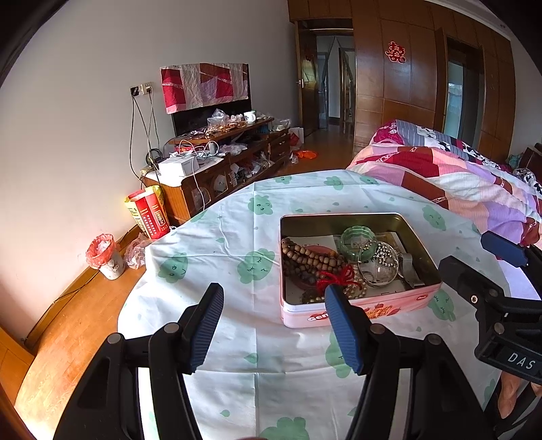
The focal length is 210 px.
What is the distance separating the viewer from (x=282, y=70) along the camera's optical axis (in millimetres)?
2142

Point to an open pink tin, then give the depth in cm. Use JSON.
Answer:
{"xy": [400, 308], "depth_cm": 19.7}

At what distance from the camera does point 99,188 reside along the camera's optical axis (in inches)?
37.62

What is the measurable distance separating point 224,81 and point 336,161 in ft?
5.079

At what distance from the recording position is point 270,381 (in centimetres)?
16.0

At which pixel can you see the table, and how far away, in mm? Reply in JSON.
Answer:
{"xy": [237, 237], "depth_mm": 329}

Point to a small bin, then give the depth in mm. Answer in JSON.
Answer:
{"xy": [105, 254], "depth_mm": 901}

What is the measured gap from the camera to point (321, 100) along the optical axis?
3489 millimetres

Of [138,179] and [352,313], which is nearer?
[352,313]

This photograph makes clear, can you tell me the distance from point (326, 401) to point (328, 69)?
5.083 m

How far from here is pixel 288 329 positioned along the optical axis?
0.207 meters

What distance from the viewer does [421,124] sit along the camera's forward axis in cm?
204.4

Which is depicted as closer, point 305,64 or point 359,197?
point 359,197

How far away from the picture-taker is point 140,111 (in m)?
1.011

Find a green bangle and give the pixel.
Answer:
(357, 237)

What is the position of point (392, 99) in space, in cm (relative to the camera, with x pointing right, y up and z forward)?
(163.4, 183.4, 207.7)

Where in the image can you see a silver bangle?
[378, 264]

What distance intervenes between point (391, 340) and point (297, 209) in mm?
333

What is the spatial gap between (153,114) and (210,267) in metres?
1.419

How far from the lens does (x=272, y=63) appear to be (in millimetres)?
1913

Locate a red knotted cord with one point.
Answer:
(339, 276)

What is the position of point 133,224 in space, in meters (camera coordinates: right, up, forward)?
(-1.008, 0.062, 1.268)

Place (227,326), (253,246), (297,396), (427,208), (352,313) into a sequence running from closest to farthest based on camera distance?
(352,313) → (297,396) → (227,326) → (253,246) → (427,208)
